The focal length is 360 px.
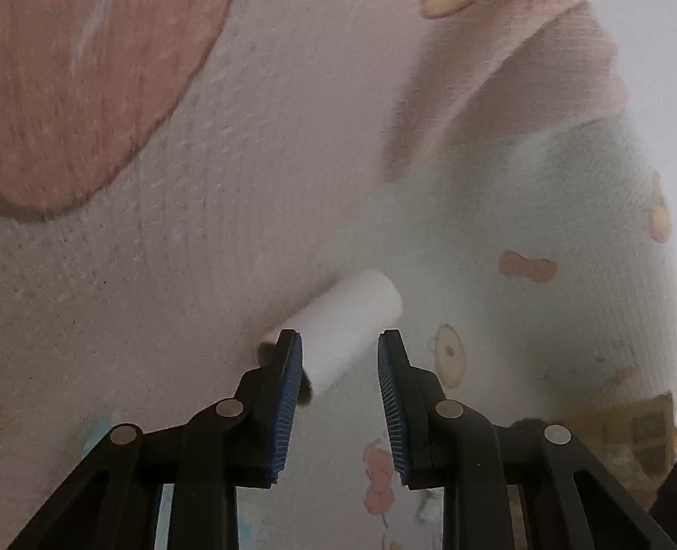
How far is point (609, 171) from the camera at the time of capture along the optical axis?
0.727 feet

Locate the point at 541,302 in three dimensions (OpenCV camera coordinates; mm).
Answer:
(214, 32, 338)

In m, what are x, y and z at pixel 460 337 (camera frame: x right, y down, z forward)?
(0.127, 0.067, 0.361)

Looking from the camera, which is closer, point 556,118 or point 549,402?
point 556,118

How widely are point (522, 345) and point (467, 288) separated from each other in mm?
113

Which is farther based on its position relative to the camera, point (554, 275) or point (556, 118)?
point (554, 275)

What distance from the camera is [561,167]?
0.780ft

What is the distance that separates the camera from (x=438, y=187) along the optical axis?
29.7 cm

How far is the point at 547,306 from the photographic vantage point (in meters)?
0.34

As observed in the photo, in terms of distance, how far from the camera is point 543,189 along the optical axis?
259mm

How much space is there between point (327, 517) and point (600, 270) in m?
0.32

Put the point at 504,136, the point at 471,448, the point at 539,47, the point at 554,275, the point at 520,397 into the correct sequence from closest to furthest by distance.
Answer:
the point at 471,448 < the point at 539,47 < the point at 504,136 < the point at 554,275 < the point at 520,397

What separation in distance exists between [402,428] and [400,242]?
0.833 feet

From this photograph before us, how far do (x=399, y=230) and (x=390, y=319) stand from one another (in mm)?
98

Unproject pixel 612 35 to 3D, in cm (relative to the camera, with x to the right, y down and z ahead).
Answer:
(21.3, -18.1, 16.9)

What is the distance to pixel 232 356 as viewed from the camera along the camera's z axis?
20.3cm

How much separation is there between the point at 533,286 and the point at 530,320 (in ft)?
0.17

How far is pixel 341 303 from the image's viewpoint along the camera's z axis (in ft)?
0.73

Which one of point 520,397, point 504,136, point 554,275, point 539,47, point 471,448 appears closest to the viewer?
point 471,448

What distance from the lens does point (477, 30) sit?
0.18 m

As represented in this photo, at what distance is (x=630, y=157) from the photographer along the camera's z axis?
0.21 m

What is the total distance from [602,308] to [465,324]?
0.16 metres

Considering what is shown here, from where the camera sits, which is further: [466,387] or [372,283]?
[466,387]
